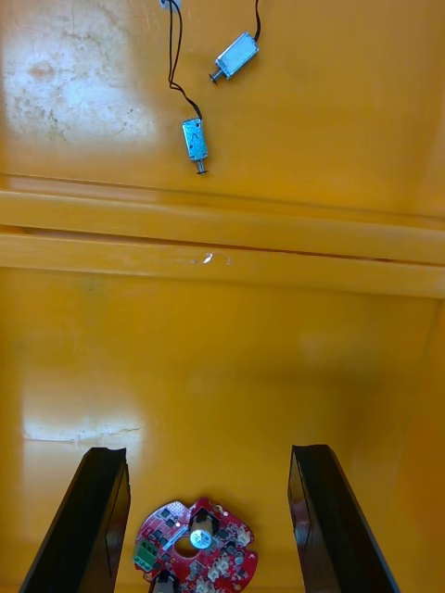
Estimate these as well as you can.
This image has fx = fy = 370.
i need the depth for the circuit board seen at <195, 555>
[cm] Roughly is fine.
approx. 27 centimetres

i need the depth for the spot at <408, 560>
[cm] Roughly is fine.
approx. 27 centimetres

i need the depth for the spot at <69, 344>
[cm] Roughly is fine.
approx. 23 centimetres

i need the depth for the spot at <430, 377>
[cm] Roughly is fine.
approx. 25 centimetres

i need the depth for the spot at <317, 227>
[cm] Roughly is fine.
approx. 16 centimetres

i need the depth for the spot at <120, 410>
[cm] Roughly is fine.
approx. 25 centimetres

